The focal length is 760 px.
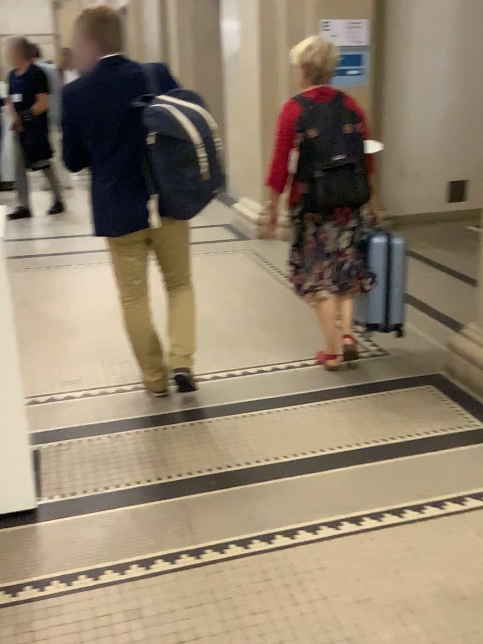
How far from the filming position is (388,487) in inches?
110

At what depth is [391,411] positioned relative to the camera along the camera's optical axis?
341 centimetres

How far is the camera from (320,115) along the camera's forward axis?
3433 millimetres

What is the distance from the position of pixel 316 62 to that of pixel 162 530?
2.19 meters

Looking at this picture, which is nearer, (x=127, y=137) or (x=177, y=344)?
(x=127, y=137)

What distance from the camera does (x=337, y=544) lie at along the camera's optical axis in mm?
2488

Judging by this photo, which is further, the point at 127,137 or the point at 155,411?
the point at 155,411

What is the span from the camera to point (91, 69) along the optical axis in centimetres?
321

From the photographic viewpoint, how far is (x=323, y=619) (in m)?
2.15

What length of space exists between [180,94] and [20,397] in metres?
1.38

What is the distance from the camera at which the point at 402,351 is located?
13.4 feet

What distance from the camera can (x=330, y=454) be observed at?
3051 mm

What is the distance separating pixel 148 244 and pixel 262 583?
65.8 inches

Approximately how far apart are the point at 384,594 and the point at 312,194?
6.08 feet

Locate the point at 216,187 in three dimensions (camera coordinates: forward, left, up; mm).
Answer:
(3216, 104, 567)

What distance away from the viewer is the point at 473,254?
14.5 ft

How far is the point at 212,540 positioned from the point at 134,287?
1.36 metres

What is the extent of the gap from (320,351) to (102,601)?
6.66 feet

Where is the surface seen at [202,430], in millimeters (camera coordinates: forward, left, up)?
(3301, 169, -467)

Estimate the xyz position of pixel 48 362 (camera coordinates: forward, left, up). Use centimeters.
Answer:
(406, 101, -21)
